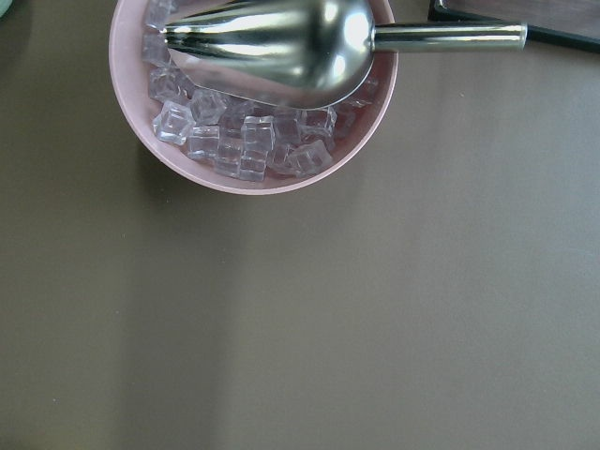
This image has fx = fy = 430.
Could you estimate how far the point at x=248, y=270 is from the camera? 391mm
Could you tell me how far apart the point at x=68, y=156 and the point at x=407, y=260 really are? 319mm
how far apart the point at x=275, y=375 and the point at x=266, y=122 221mm
